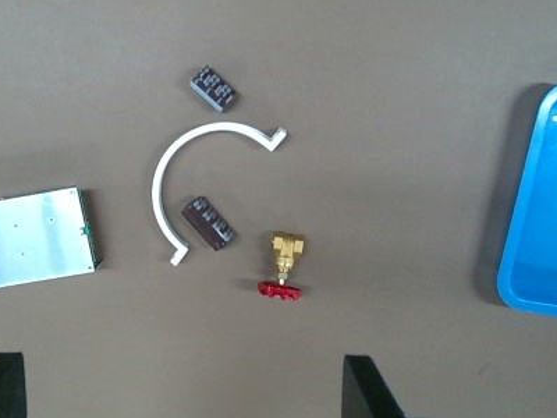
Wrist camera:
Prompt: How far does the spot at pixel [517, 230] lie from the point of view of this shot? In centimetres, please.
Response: 63.7cm, roughly.

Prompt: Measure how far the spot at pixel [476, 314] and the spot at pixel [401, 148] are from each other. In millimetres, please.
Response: approx 225mm

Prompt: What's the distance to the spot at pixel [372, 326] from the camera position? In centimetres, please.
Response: It's about 68.2cm away.

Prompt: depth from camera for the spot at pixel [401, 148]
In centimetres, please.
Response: Its depth is about 64.2cm.

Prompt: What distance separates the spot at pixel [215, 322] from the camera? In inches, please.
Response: It's roughly 26.1in from the lens.

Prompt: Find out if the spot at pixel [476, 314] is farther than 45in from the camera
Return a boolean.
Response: False

